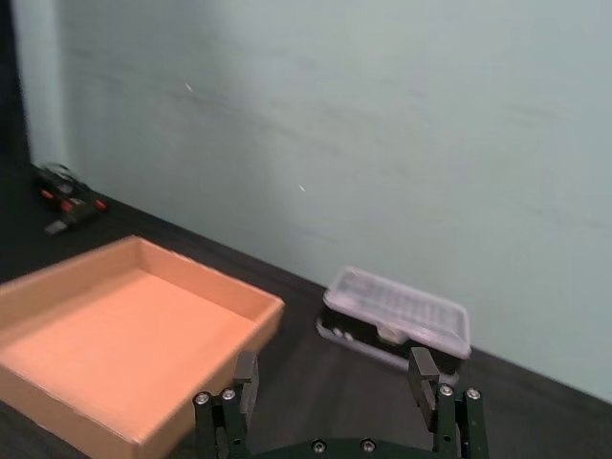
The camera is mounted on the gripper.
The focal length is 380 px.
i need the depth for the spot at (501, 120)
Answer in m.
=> 0.607
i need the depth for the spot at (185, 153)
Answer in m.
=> 0.887
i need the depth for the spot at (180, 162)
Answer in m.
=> 0.901
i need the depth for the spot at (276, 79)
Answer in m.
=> 0.745
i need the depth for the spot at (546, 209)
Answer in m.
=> 0.616
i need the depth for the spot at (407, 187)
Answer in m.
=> 0.699
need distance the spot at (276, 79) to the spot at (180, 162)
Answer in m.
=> 0.319
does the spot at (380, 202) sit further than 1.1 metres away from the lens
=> no
